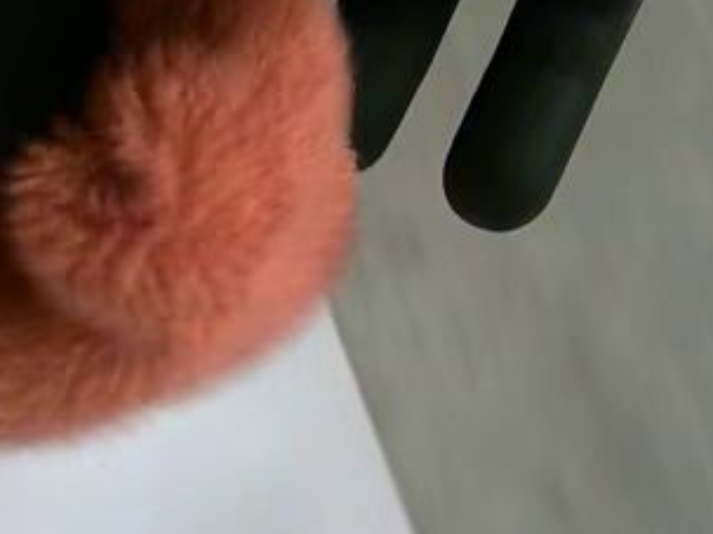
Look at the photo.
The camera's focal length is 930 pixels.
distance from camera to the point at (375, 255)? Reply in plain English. 70.1 cm, roughly.
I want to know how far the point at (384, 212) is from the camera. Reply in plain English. Roughly 69.5 cm from the viewpoint.
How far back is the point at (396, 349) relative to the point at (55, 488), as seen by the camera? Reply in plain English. 38.7 cm.
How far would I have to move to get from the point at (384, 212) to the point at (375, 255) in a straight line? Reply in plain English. Roughly 3.2 cm in a straight line.
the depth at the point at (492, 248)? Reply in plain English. I'd say 68.3 cm.
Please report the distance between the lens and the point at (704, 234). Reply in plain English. Looks like 65.3 cm.
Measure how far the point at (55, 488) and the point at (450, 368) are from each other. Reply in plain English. Roughly 41.7 cm.
